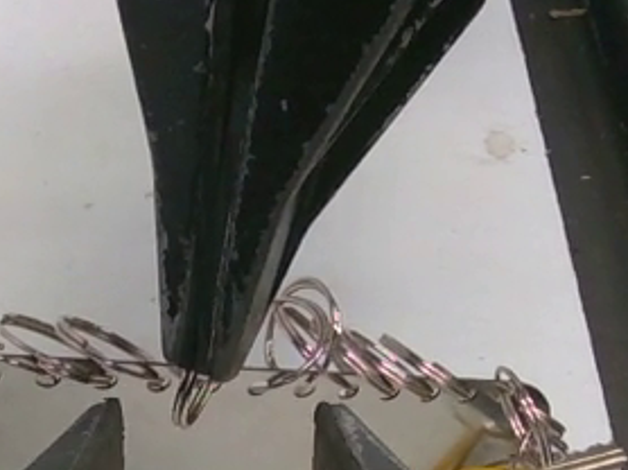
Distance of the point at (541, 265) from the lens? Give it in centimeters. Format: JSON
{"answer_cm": 29.3}

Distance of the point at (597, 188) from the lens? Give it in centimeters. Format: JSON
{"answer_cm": 32.3}

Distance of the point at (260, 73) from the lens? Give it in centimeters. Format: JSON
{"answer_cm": 11.1}

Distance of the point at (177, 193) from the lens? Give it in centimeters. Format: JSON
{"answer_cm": 12.5}

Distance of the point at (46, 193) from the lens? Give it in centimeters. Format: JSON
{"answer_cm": 29.1}

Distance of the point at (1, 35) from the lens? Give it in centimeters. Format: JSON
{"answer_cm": 32.9}

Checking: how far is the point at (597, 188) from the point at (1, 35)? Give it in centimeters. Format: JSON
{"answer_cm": 22.5}

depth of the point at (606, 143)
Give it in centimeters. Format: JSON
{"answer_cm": 33.6}

